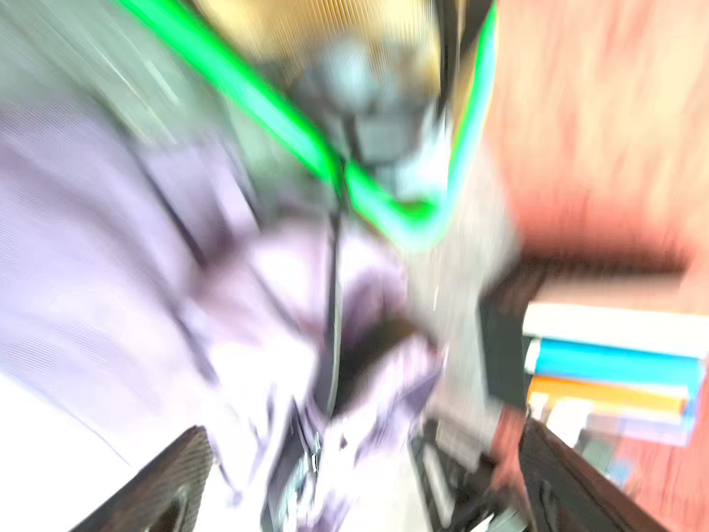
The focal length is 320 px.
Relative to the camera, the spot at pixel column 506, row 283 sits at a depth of 0.654 metres.
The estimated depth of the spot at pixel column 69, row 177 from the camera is 0.207 metres.
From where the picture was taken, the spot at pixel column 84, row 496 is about 0.234 metres away.
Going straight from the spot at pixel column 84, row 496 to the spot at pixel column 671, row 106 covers 0.712 metres.
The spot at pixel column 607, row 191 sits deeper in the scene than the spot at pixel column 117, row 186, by 0.308 metres.
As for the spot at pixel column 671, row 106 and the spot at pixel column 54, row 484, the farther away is the spot at pixel column 671, row 106.
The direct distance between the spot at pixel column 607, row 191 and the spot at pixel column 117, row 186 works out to 0.677 metres.
